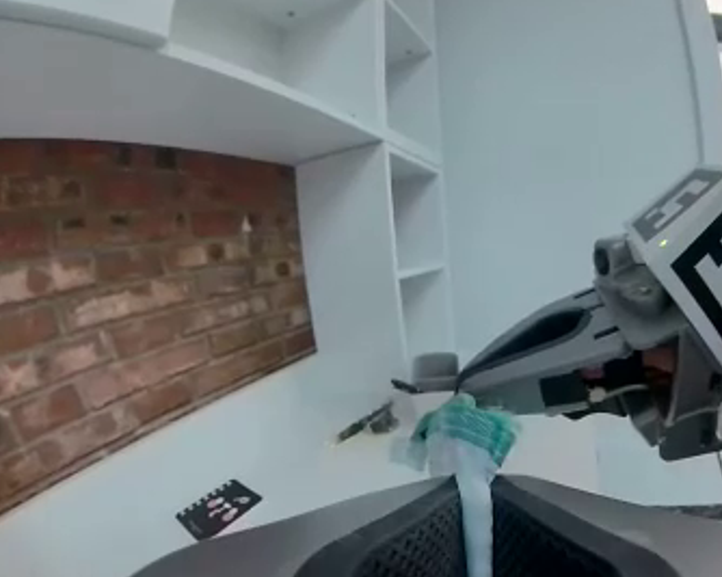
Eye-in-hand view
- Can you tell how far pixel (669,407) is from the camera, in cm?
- about 10.3 cm
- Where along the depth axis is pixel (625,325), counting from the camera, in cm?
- about 11.9 cm
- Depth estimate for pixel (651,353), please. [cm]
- about 11.2 cm
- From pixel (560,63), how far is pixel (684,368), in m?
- about 0.995 m
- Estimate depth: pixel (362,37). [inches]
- about 22.7 in
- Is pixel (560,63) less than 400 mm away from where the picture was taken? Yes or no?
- no
